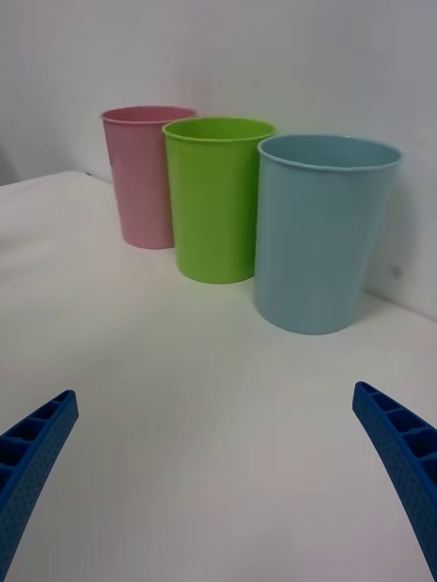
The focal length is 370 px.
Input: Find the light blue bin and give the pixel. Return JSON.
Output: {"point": [320, 239]}
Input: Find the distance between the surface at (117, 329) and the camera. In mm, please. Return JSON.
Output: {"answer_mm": 497}
